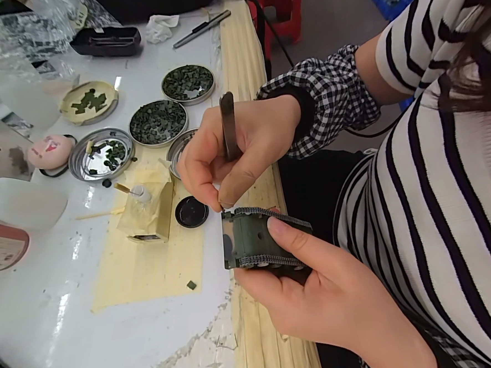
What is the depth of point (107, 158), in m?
0.275
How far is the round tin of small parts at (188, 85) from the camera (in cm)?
32.5
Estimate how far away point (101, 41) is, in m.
0.354
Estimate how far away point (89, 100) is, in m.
0.316
